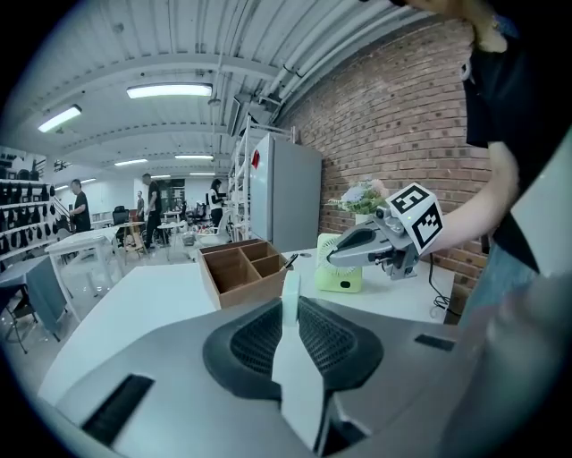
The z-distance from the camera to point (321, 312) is 8.1 cm.
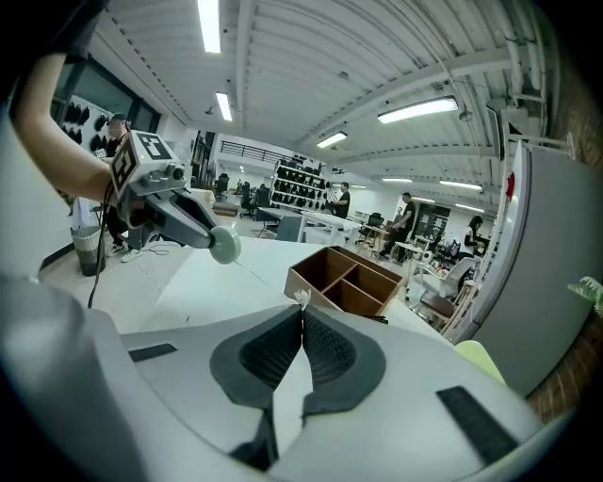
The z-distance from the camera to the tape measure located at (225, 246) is 17.0 cm.
